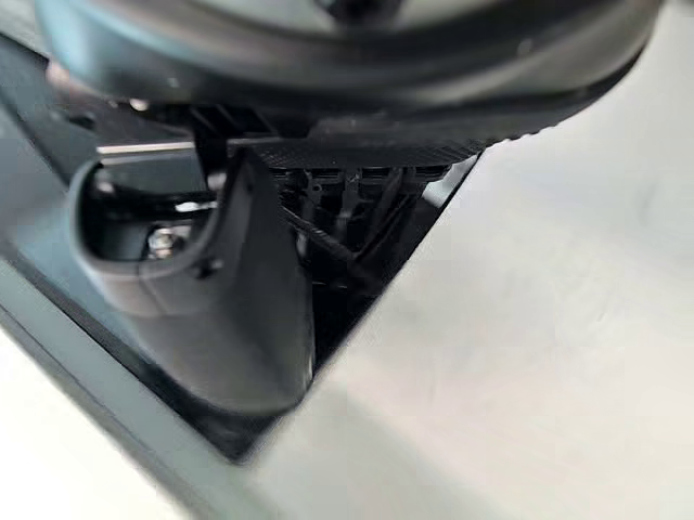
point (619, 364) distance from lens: 15 centimeters
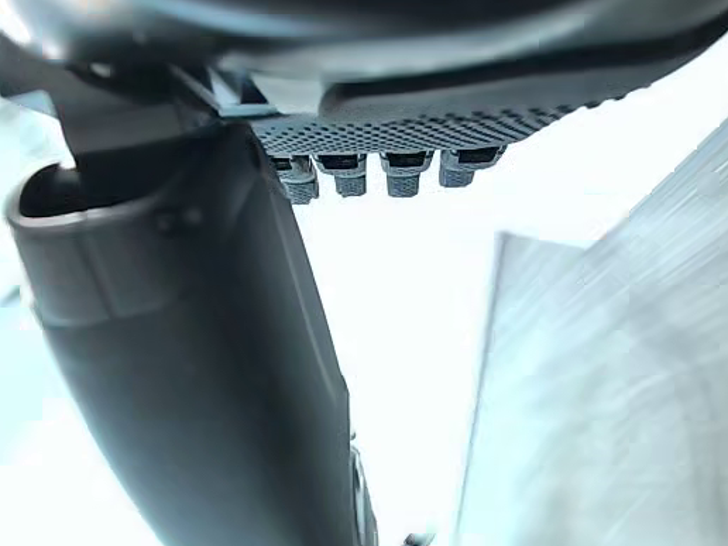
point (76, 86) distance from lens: 5 centimeters
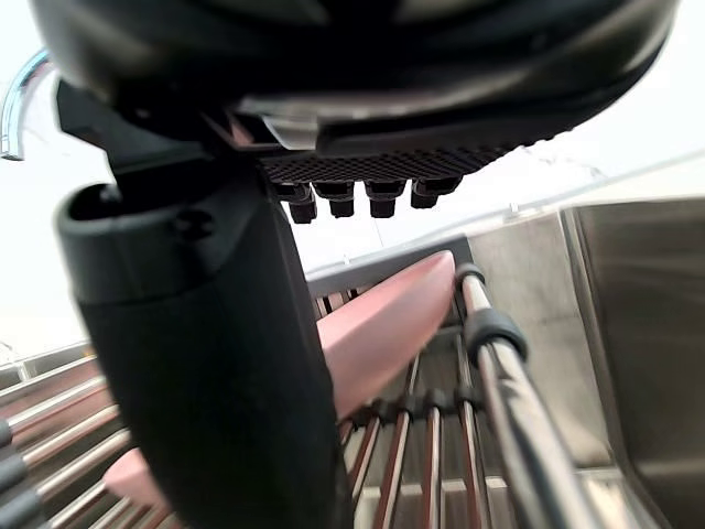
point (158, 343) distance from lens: 5 centimeters
